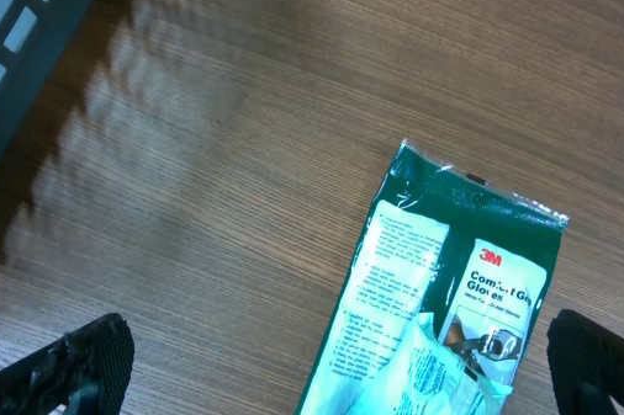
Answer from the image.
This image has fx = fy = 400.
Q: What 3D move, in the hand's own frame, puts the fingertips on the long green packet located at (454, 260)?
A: Right: 7.6 centimetres, down: 8.6 centimetres and forward: 15.1 centimetres
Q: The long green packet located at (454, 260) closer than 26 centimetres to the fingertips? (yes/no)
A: Yes
